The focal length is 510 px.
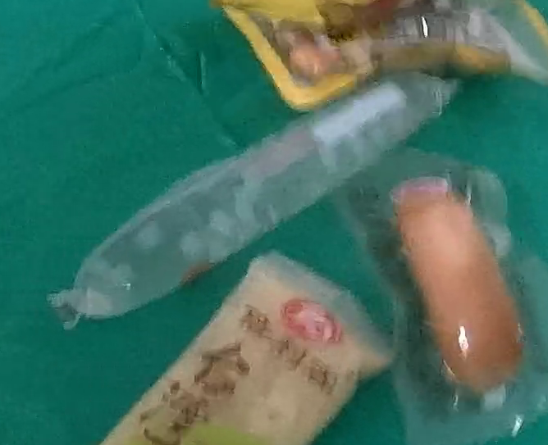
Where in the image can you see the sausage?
(460, 286)

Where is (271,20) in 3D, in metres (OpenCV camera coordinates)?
(0.002, -0.075, 0.175)

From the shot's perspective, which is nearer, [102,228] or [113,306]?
[113,306]

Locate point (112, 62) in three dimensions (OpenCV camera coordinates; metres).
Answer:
(-0.060, -0.066, 0.188)

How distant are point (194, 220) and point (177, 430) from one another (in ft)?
0.18

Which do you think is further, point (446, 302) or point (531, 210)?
point (531, 210)

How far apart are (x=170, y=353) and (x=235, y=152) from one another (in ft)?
0.23

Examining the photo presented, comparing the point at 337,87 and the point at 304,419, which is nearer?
the point at 304,419

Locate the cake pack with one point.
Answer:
(185, 433)

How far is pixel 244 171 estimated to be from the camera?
5.39 inches

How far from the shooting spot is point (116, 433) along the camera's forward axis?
9.9cm

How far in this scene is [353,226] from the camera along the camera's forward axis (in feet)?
0.48

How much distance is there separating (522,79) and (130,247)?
0.19 m

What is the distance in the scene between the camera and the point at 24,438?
0.348 ft

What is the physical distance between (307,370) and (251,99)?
10.2 centimetres

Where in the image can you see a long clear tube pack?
(251, 204)

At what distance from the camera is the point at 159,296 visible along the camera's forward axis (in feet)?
0.42

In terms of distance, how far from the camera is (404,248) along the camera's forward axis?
0.14m

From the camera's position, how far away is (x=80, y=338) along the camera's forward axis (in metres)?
0.12

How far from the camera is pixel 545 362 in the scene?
0.13 meters
